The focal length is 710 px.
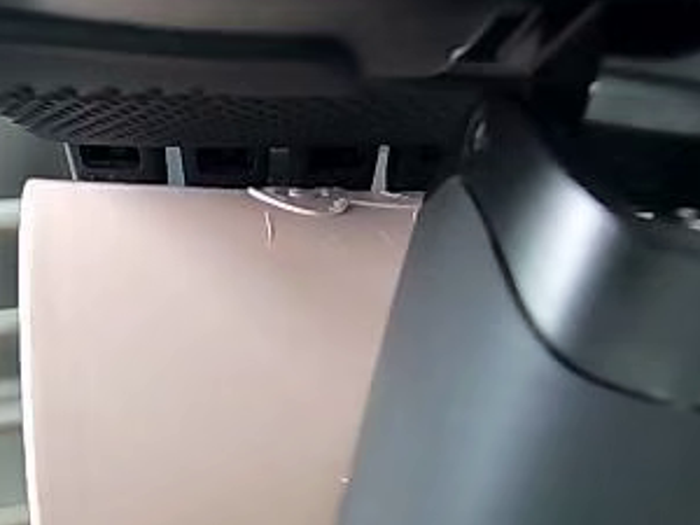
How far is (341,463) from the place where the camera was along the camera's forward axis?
0.09 metres

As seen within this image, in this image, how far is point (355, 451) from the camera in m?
0.09

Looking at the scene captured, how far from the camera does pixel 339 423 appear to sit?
0.09 metres

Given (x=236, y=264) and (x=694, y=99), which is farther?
(x=236, y=264)

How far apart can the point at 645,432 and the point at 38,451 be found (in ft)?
0.24

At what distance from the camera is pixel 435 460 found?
74 millimetres

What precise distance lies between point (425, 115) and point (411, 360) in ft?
0.10

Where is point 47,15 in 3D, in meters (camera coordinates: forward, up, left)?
(0.052, 0.019, 0.023)

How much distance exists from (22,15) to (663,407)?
6.0cm

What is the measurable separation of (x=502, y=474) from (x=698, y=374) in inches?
0.77

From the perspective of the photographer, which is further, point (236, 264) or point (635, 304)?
point (236, 264)

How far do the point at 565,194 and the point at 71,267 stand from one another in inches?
2.54

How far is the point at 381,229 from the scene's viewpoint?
0.10 metres

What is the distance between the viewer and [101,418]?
0.298ft

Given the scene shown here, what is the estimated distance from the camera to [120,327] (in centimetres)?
9.2

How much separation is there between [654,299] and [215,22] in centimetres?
4.0

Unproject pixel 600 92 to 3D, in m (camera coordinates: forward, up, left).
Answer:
(0.065, 0.015, -0.022)

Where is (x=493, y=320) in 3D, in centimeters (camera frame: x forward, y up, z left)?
(6.6, -0.5, -1.3)

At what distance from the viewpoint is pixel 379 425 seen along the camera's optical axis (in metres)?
0.08

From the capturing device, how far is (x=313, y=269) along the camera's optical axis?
0.10 meters
